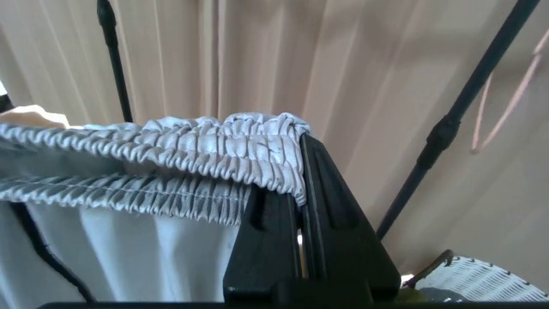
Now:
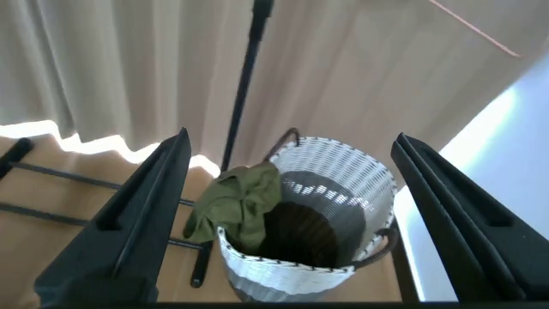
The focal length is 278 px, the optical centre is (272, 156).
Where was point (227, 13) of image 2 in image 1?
[371, 112]
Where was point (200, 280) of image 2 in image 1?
out of view
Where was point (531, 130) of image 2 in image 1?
out of view
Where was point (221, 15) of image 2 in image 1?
[365, 113]
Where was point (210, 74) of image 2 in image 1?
[343, 162]
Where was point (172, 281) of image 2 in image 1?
out of view
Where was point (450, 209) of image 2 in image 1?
on the gripper
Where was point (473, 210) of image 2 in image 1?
on the gripper
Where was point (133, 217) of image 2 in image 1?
on the gripper
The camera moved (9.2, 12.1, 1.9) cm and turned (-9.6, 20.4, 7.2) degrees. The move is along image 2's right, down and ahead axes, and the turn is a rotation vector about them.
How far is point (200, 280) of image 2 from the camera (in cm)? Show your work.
Match in image 1: out of view, so can't triangulate
Depth: about 82.5 cm
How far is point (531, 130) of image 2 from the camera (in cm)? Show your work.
Match in image 1: out of view, so can't triangulate
Depth: about 73.2 cm
